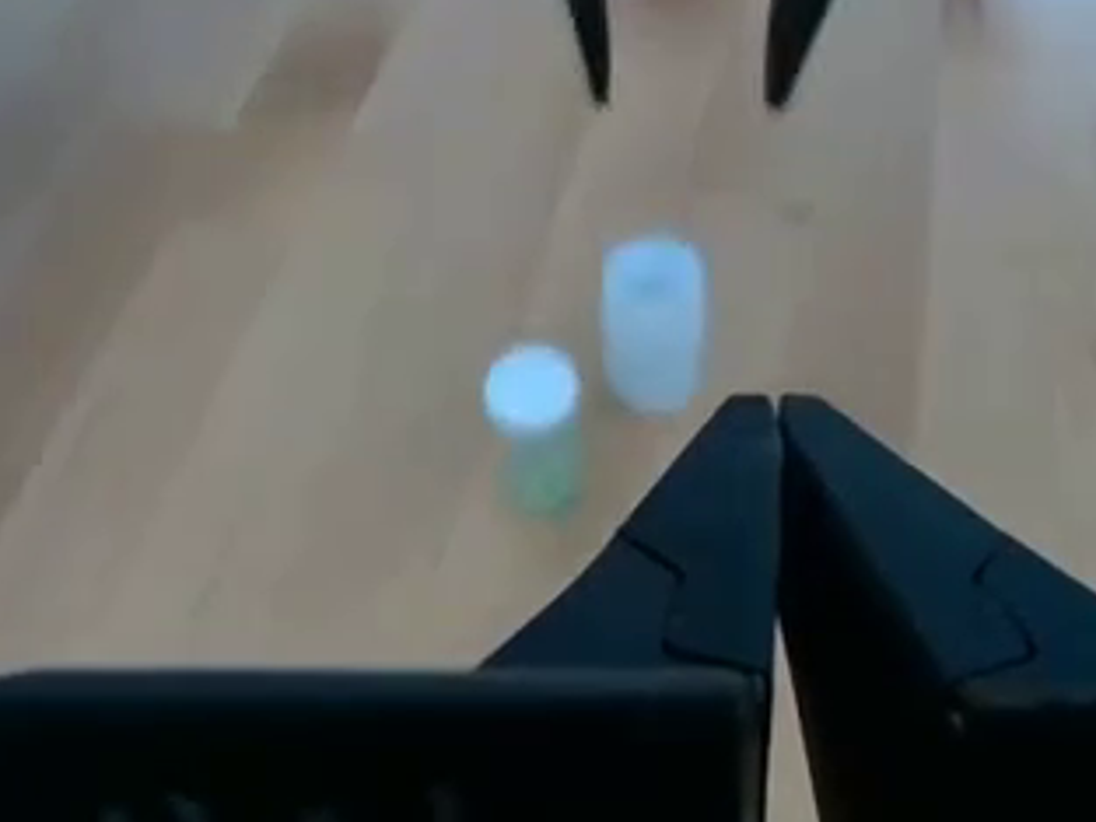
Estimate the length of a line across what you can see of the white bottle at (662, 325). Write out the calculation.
True size ≈ 3.2 cm
Endpoints: (604, 325), (705, 325)
Size in pixels = 705 - 604 = 101 px
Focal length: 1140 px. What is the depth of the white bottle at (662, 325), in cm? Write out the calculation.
Depth = focal length · true size / size in pixels = 1140 · 3.2 / 101 = 36.1 cm
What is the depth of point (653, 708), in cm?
3.6
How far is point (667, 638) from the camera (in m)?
0.06
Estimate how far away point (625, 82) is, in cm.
48.6
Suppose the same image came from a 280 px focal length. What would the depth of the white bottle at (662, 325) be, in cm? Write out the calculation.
Depth = focal length · true size / size in pixels = 280 · 3.2 / 101 = 8.9 cm
